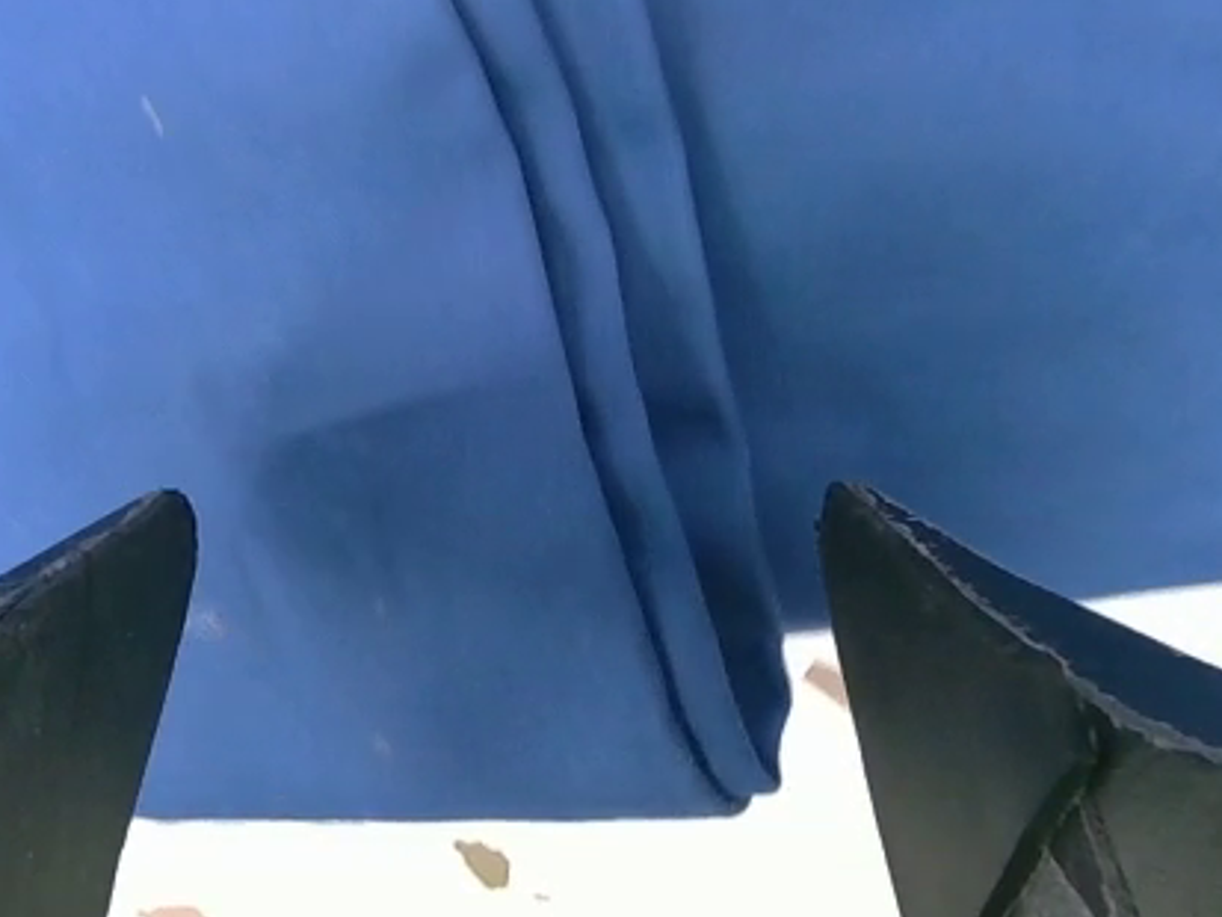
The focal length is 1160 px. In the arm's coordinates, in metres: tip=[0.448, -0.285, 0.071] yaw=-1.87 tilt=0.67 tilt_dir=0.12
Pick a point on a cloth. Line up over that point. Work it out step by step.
Cloth: at (498, 93)
Where the gripper would land: (517, 492)
Gap right in the picture ~ -0.003 m
Gap up in the picture ~ 0.051 m
Picture right, in the arm's axes = (cos(yaw), sin(yaw)) = (cos(-1.87), sin(-1.87)) = (-0.295, -0.956)
Picture up, in the arm's axes = (-sin(yaw), cos(yaw)) = (0.956, -0.295)
Move = gap right * picture right + gap up * picture up = -0.003 * (-0.295, -0.956) + 0.051 * (0.956, -0.295) = (0.050, -0.012) m
New position = tip + move = (0.448, -0.285) + (0.050, -0.012) = (0.498, -0.297) m
Length of the move = sqrt(0.050**2 + (-0.012)**2) = 0.051 m
Lined up to begin with (within 0.02 m)? 0.051 >= 0.02, so no
